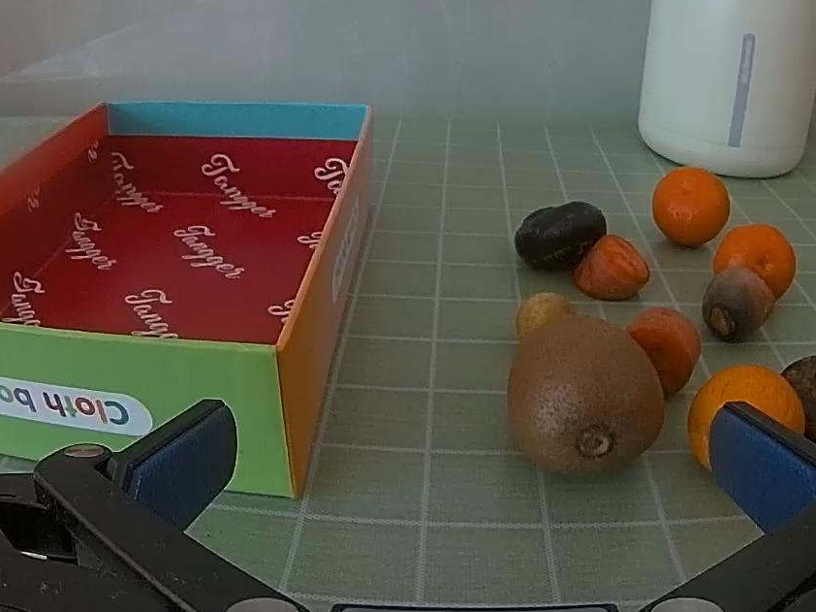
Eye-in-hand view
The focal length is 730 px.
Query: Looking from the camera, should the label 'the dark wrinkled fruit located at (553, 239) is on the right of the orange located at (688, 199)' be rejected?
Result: yes
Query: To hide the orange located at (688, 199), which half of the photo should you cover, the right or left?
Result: right
